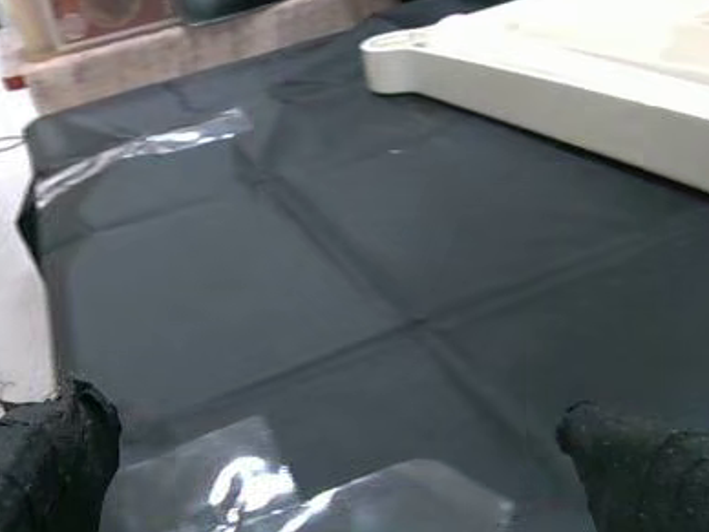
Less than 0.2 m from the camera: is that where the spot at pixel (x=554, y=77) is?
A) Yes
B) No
B)

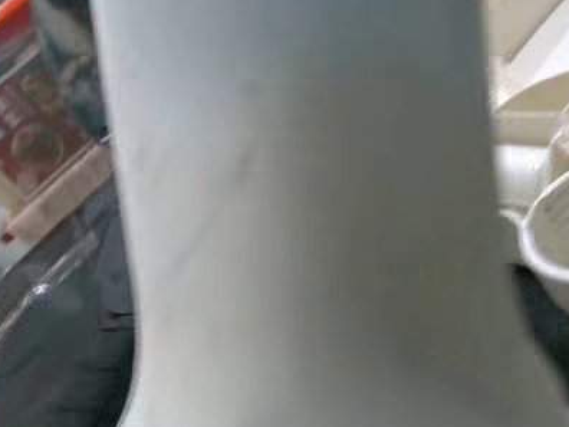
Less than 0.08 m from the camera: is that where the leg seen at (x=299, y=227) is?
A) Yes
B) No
A)

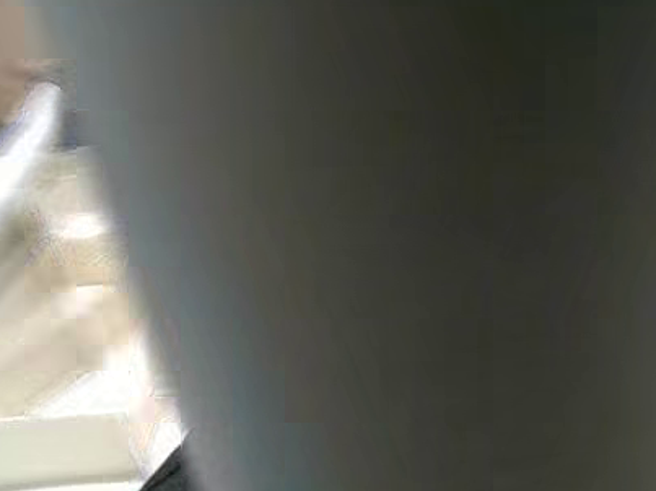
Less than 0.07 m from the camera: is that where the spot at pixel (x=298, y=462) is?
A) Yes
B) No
A)

